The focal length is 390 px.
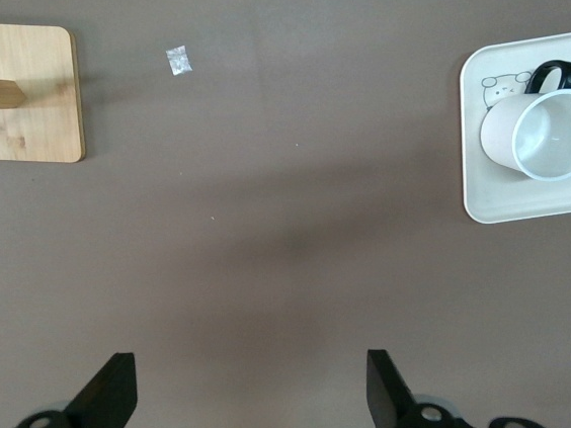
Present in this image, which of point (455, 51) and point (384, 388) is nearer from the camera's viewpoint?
point (384, 388)

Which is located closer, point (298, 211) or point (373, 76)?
point (373, 76)

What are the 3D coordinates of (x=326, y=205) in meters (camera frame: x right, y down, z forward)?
(0.054, -0.011, 0.519)

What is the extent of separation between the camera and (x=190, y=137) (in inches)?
19.44

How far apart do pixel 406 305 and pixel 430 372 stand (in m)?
0.12

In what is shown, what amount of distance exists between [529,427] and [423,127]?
44.1 centimetres

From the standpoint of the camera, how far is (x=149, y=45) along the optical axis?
1.521 ft

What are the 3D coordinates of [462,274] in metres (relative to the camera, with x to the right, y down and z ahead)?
(0.245, 0.084, 0.546)

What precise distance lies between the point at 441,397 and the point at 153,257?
0.48 m

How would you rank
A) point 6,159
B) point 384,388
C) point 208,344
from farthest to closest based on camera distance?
point 208,344, point 6,159, point 384,388

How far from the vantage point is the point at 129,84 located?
476 millimetres

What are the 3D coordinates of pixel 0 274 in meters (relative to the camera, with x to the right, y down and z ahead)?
(-0.405, 0.086, 0.546)

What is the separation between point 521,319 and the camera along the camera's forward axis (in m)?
0.56

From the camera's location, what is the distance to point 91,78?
0.47 metres

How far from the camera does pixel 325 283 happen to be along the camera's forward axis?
0.55 m

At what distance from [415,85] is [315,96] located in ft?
0.40

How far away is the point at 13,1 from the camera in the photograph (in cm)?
45.0

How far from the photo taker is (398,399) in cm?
11.6

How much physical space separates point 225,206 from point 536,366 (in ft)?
1.70

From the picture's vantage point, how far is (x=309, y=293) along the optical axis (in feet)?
1.82

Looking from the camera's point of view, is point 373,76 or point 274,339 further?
point 274,339

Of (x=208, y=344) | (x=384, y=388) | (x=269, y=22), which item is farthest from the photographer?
(x=208, y=344)

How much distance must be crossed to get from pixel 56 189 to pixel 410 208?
471 millimetres
